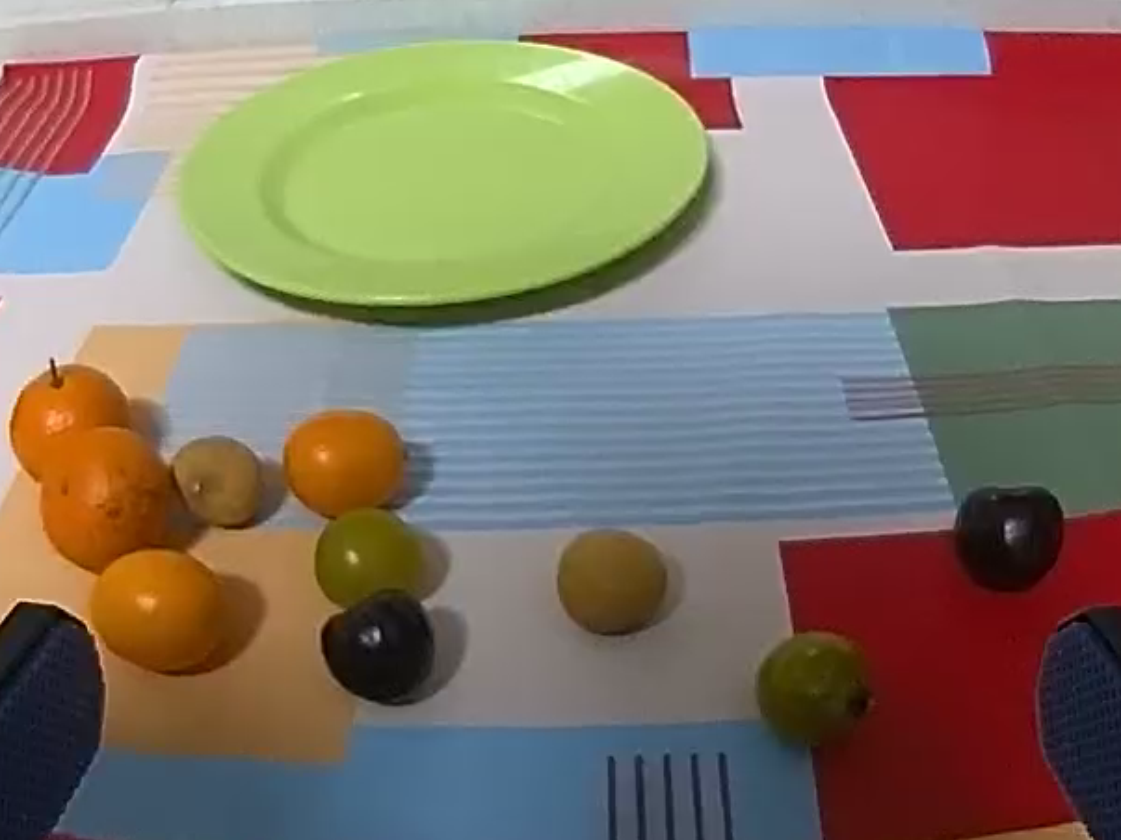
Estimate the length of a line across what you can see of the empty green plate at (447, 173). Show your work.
Actual size ~ 21.9 cm
Edges: (179, 216), (706, 135)
Apparent size = sqrt((706 - 179)**2 + (216 - 135)**2) = 533 px
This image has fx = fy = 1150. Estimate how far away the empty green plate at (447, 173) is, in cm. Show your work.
Depth = focal length * actual size / apparent size = 1150 * 21.9 / 533 = 47.3 cm
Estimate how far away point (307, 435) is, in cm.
32.0
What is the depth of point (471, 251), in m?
0.437
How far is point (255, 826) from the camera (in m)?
0.241
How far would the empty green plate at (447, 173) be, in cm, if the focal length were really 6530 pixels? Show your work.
Depth = focal length * actual size / apparent size = 6530 * 21.9 / 533 = 268.3 cm
